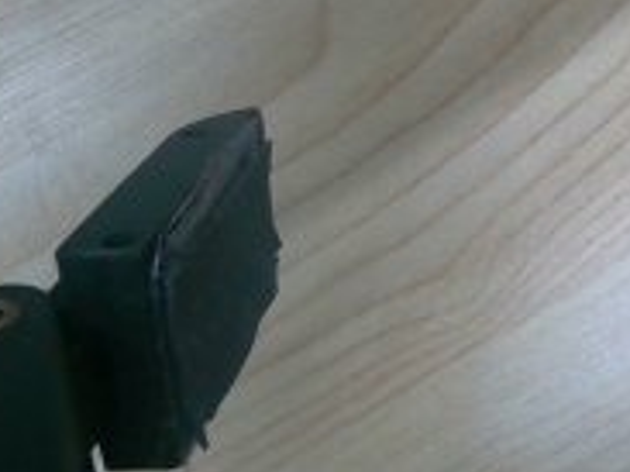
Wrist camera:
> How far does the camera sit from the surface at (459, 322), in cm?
16.5 centimetres.
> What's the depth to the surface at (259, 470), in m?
0.168 metres.
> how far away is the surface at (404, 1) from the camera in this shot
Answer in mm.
166 millimetres.
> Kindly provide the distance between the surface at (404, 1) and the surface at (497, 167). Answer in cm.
4.3 centimetres.
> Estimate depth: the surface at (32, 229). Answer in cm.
17.3 centimetres.
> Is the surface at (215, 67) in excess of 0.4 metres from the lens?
No.
